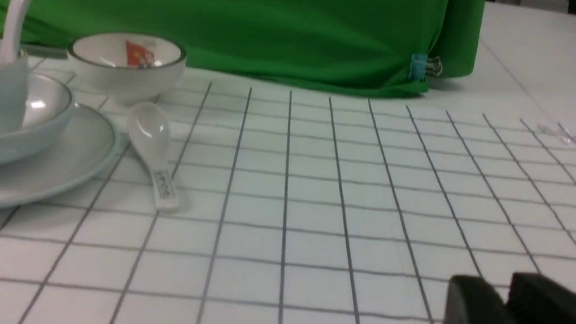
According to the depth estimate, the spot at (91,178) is 41.7 centimeters from the camera.
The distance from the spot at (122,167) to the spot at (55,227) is 8.8 centimeters.
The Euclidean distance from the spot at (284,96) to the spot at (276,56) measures 6.5 centimeters.
